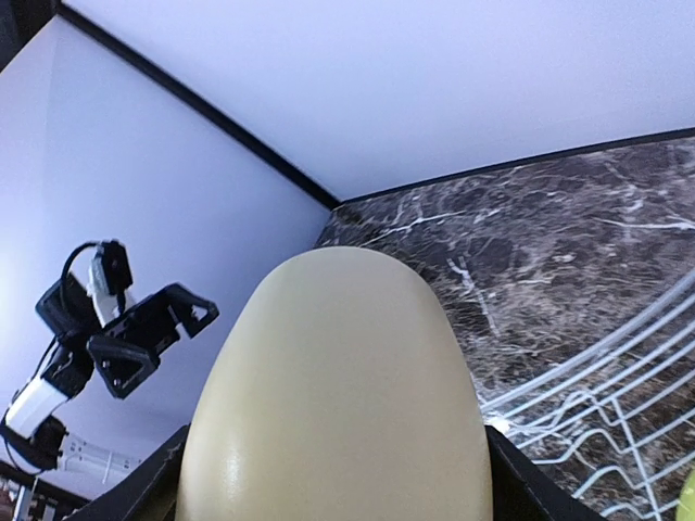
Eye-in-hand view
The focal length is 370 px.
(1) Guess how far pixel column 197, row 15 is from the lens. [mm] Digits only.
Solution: 556
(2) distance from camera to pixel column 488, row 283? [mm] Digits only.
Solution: 459
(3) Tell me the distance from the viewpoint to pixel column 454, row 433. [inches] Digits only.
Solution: 3
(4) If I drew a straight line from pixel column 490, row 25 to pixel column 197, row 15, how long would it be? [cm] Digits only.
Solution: 51
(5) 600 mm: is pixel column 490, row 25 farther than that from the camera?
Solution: No
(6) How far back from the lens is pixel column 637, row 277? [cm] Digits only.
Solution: 30
